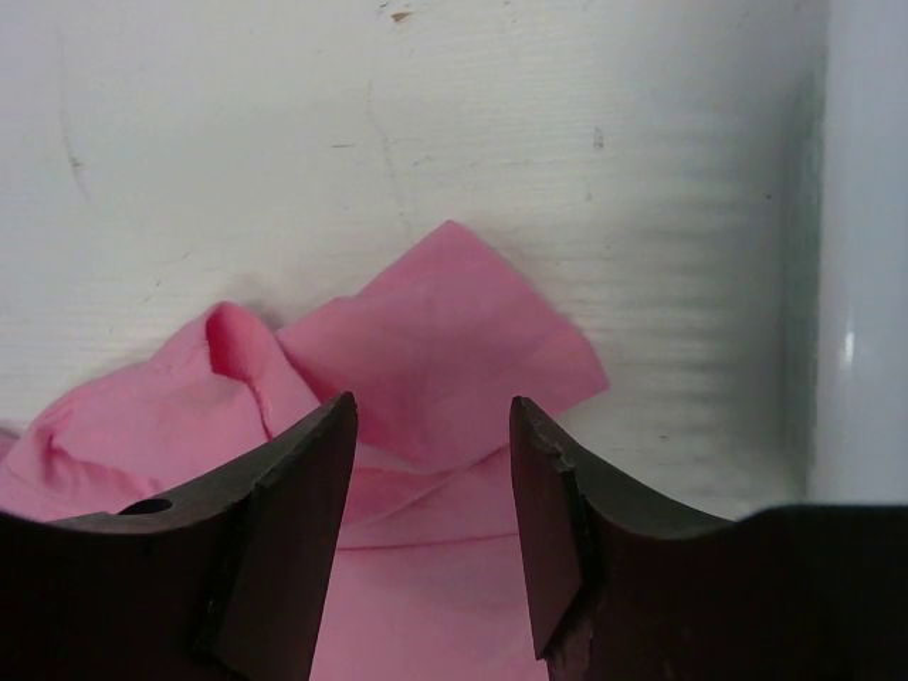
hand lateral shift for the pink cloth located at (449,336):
Right: 4 millimeters.
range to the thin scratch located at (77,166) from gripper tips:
173 millimeters.
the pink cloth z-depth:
189 millimeters.
